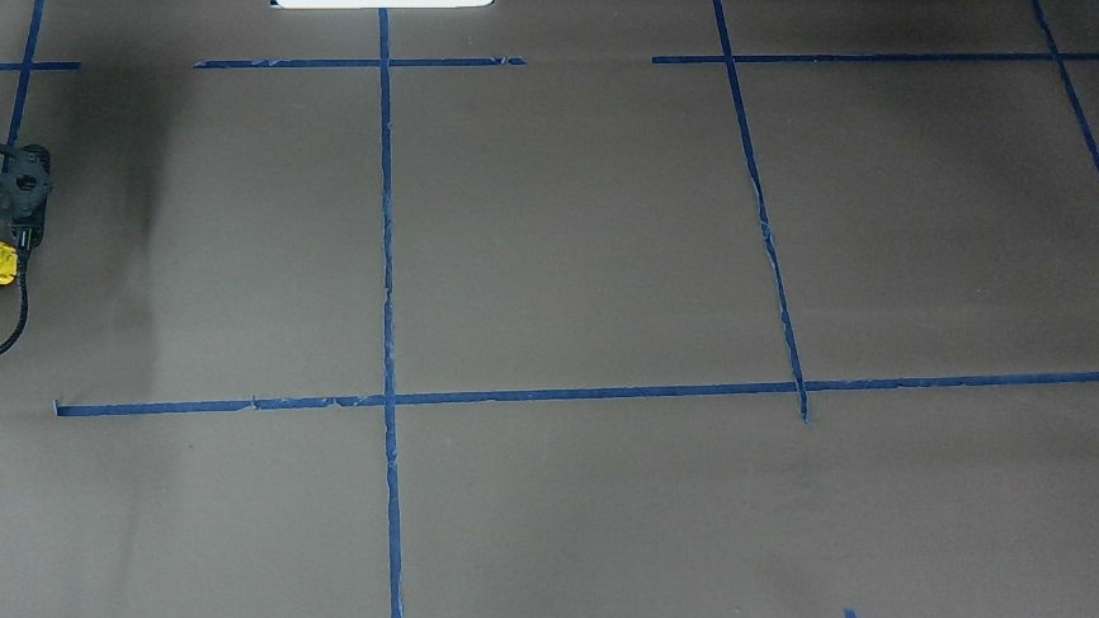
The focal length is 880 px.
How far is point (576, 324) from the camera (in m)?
0.88
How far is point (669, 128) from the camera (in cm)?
97.4
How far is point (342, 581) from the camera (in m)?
0.77
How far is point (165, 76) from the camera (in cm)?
97.2
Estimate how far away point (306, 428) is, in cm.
81.7
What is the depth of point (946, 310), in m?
0.90
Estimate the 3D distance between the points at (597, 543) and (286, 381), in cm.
32.5
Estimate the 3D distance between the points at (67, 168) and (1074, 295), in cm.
106.2
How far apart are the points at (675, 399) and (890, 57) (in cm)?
51.3
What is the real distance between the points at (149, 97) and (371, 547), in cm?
54.5
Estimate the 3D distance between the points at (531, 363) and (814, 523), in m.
0.30
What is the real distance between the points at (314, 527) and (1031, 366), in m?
0.72
